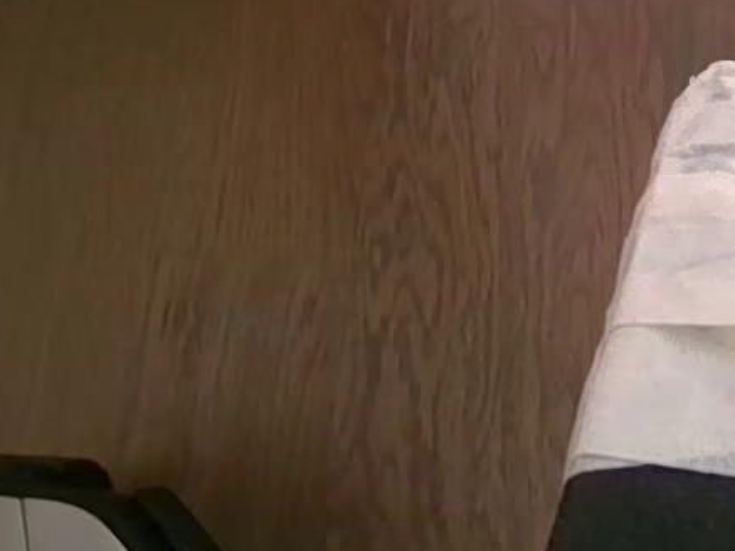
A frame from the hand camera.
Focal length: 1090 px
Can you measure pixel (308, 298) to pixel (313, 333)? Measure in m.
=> 0.023 meters
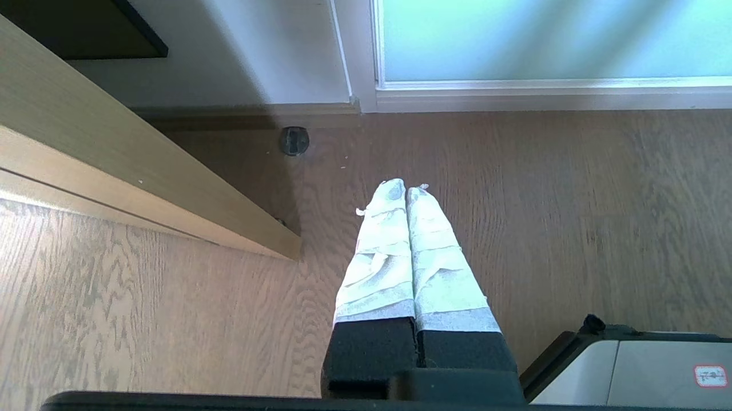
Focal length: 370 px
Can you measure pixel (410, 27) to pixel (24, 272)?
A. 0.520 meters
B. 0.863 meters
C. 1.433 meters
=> B
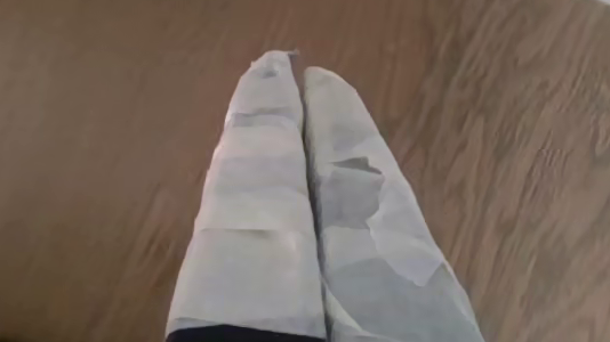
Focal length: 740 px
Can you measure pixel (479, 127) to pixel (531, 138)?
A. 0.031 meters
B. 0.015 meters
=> A
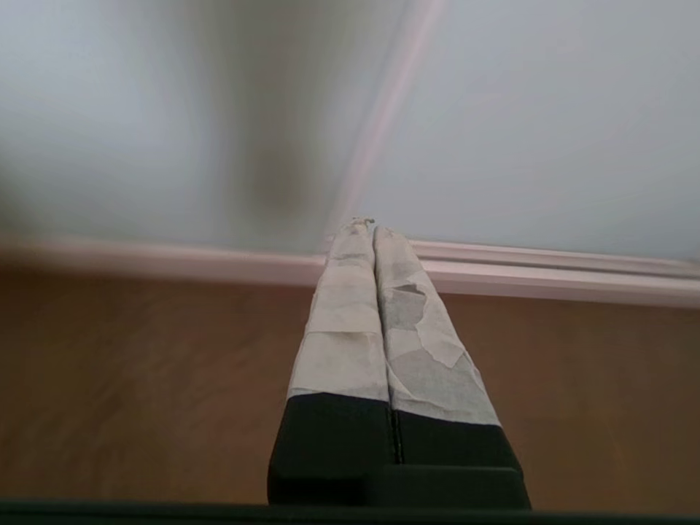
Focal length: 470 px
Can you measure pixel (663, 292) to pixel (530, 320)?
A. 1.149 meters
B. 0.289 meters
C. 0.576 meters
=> B
